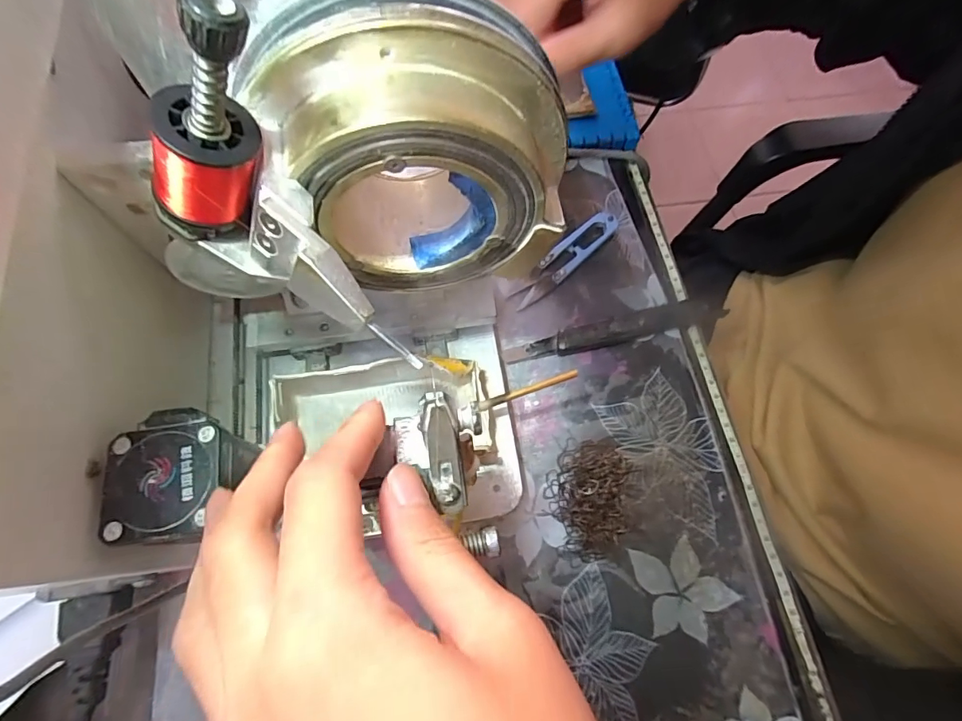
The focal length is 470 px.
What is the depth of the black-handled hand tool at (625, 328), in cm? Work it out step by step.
Edge pixels: (525, 353), (719, 305)
Real size across the line of sight ≈ 13.7 cm
Size in pixels = √((719 − 525)² + (353 − 305)²) = 200 px
Distance from the camera = focal length × real size ÷ size in pixels = 470 × 13.7 ÷ 200 = 32.2 cm
